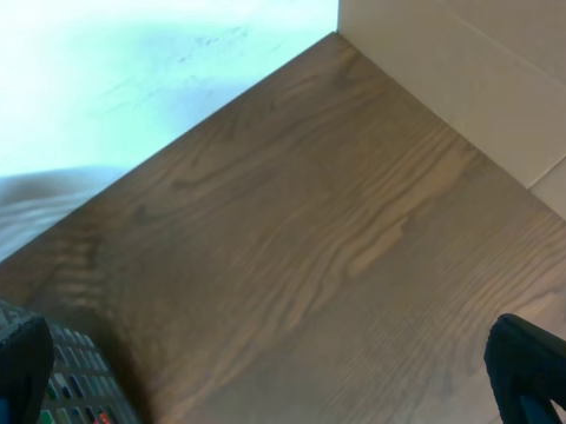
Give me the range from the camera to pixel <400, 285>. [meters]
0.514 m

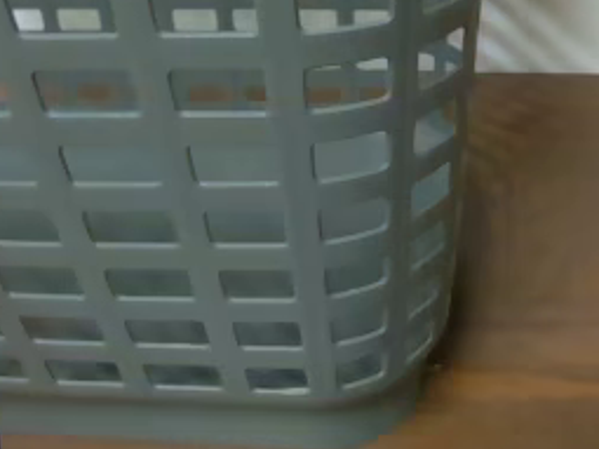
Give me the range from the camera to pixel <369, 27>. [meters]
0.194 m

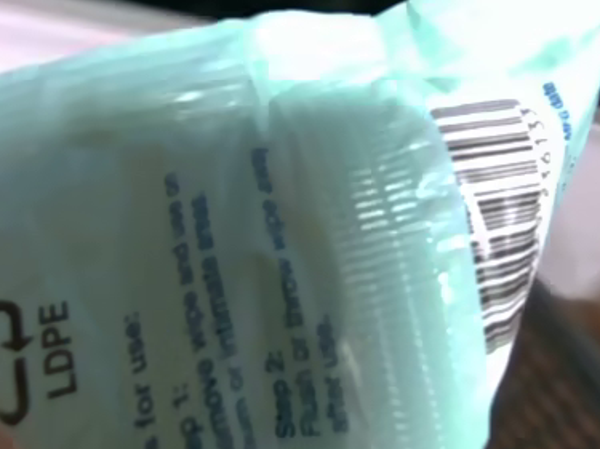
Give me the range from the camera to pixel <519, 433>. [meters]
0.511 m

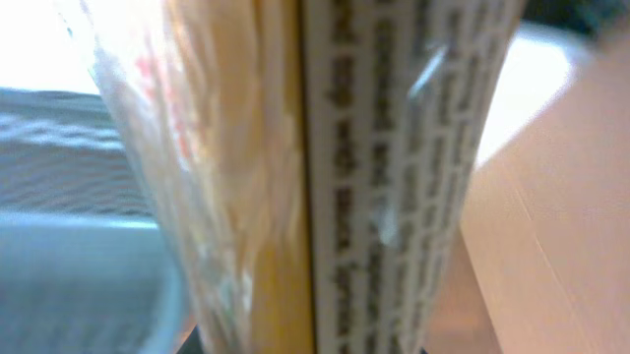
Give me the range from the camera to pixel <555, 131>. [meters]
0.554 m

